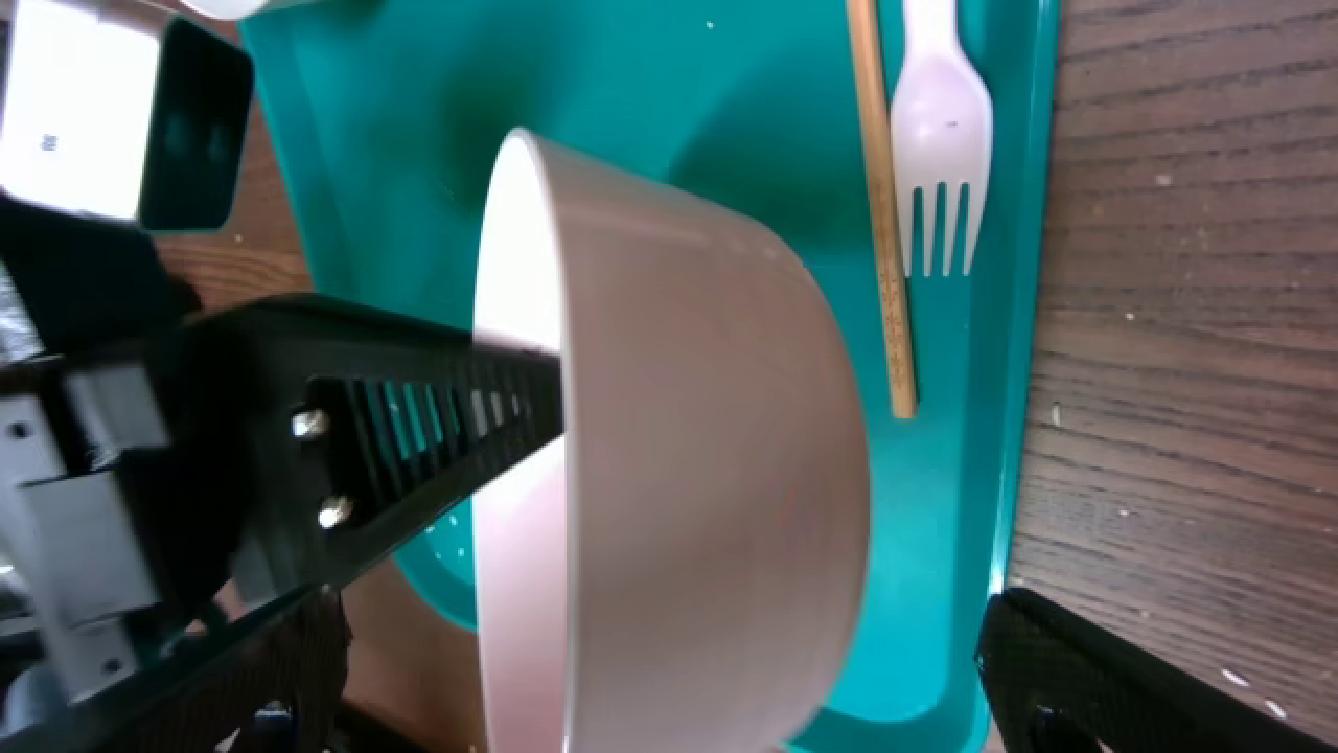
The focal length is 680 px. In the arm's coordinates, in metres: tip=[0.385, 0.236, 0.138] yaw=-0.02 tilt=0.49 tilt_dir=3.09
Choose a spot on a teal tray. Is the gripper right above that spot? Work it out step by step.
Teal tray: at (690, 86)
Spot straight below the gripper: (692, 581)
Offset right in the image: about -0.065 m
Offset up in the image: about 0.067 m
Image right, in the arm's axes = (cos(yaw), sin(yaw)) = (cos(-0.02), sin(-0.02)) = (1.000, -0.020)
Image up, in the arm's axes = (-sin(yaw), cos(yaw)) = (0.020, 1.000)
Move = offset right * image right + offset up * image up = -0.065 * (1.000, -0.020) + 0.067 * (0.020, 1.000) = (-0.064, 0.068) m
Goal = tip + move = (0.385, 0.236) + (-0.064, 0.068) = (0.321, 0.304) m
Length of the move = sqrt((-0.064)^2 + 0.068^2) = 0.093 m
Lined up (within 0.02 m)? 0.093 >= 0.02, so no
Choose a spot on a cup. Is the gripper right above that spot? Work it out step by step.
Cup: at (672, 532)
Spot straight below the gripper: (692, 581)
Offset right in the image: about -0.004 m
Offset up in the image: about 0.007 m
Image right, in the arm's axes = (cos(yaw), sin(yaw)) = (cos(-0.02), sin(-0.02)) = (1.000, -0.020)
Image up, in the arm's axes = (-sin(yaw), cos(yaw)) = (0.020, 1.000)
Move = offset right * image right + offset up * image up = -0.004 * (1.000, -0.020) + 0.007 * (0.020, 1.000) = (-0.004, 0.007) m
Goal = tip + move = (0.385, 0.236) + (-0.004, 0.007) = (0.381, 0.243) m
Length of the move = sqrt((-0.004)^2 + 0.007^2) = 0.008 m
Lined up (within 0.02 m)? 0.008 < 0.02, so yes
